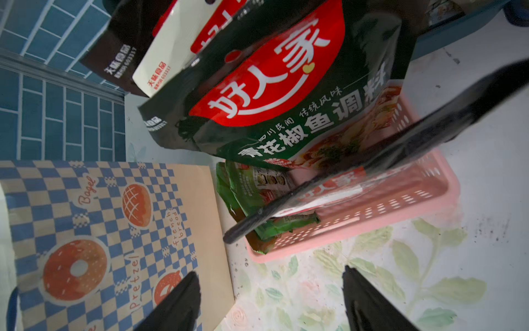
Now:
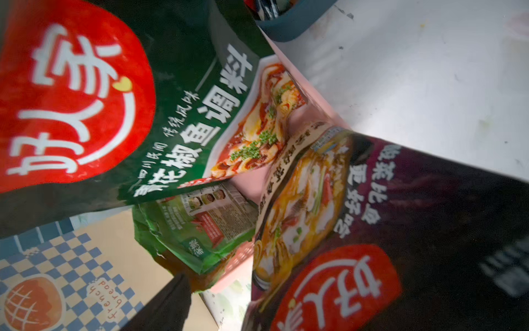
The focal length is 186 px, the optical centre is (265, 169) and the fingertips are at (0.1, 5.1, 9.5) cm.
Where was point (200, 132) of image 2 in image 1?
[319, 121]
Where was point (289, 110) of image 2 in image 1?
[373, 129]
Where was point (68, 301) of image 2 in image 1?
[154, 214]
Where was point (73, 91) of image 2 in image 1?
[282, 62]
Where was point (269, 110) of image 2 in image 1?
[369, 123]
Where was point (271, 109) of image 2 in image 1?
[370, 122]
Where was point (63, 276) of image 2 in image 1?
[155, 194]
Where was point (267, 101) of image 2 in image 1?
[372, 114]
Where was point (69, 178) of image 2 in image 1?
[223, 122]
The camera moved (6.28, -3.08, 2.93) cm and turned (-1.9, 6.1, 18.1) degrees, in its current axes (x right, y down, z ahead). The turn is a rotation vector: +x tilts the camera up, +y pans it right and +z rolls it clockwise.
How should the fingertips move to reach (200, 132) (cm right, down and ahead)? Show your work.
Same point in image 1: (319, 121)
Lens distortion: small
With the camera's turn undone = (319, 121) rotated by (1.9, -6.1, -18.1) degrees = (281, 104)
Parallax in x = 281 − 200 = 81 px
Pixels from centre = 281 − 265 = 16 px
Depth = (focal length × move right − pixels from centre × move ahead) / parallax = (186 × 6.28 − 16 × 2.93) / 81 = (1168.08 − 46.88) / 81 = 1121.2 / 81 = 13.8 cm
Right of the camera ≈ -4.9 cm
Down from the camera ≈ -2.6 cm
Offset = (right, down, depth) − fingertips = (-4.9, -2.6, 13.8) − (0.1, 5.1, 9.5) = (-5.0, -7.7, 4.3) cm
Is that point where the fingertips would close? no
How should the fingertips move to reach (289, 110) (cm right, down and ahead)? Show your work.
Same point in image 1: (373, 129)
Lens distortion: small
With the camera's turn undone = (373, 129) rotated by (1.9, -6.1, -18.1) degrees = (332, 97)
Parallax in x = 332 − 289 = 43 px
Pixels from centre = 332 − 265 = 67 px
Depth = (focal length × move right − pixels from centre × move ahead) / parallax = (186 × 6.28 − 67 × 2.93) / 43 = (1168.08 − 196.31) / 43 = 971.77 / 43 = 22.6 cm
Right of the camera ≈ 2.9 cm
Down from the camera ≈ -6.7 cm
Offset = (right, down, depth) − fingertips = (2.9, -6.7, 22.6) − (0.1, 5.1, 9.5) = (2.8, -11.8, 13.1) cm
Is that point where the fingertips would close? no
